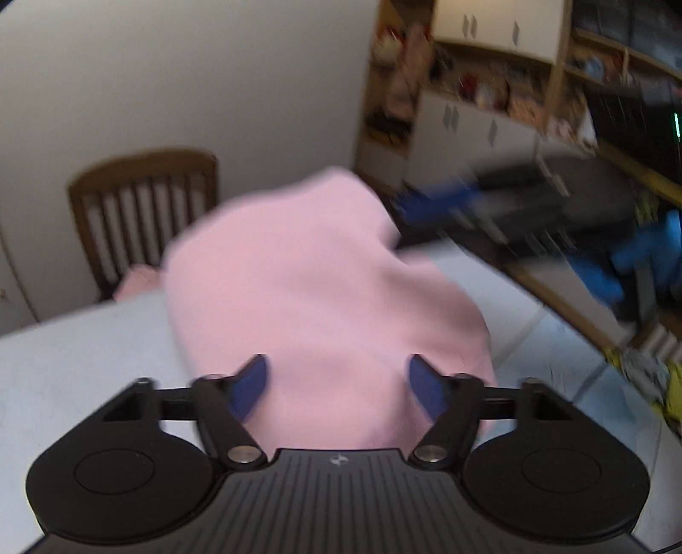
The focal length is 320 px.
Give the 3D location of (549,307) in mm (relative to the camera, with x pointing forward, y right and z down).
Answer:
(1740, 1365, 154)

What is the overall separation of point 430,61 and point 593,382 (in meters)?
2.58

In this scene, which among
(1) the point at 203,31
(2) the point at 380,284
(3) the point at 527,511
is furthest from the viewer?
(1) the point at 203,31

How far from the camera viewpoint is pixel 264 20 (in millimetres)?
650

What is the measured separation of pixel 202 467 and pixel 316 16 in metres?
1.07

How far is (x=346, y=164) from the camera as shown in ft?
3.81

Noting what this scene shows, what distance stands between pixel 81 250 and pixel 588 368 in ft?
4.01

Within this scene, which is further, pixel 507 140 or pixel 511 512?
pixel 507 140

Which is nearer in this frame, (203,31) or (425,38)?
(203,31)

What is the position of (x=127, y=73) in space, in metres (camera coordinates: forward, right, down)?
(0.541, -0.541, -0.538)

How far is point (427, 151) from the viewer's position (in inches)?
87.78

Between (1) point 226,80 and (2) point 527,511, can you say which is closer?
(2) point 527,511

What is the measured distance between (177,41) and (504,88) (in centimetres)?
217.8

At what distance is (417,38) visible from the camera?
6.572 ft

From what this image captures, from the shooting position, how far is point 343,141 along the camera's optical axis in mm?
1089

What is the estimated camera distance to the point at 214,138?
2.665 feet

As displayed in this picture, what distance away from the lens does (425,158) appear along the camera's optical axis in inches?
89.21

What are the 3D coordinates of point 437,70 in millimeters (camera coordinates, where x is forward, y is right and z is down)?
(2055, 789, -1709)

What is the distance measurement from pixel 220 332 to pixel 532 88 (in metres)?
2.43

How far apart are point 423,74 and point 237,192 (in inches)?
80.46

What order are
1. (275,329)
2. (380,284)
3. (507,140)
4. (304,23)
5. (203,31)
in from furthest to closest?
(507,140) → (304,23) → (203,31) → (380,284) → (275,329)

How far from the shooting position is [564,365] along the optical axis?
332 mm

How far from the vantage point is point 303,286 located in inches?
6.31
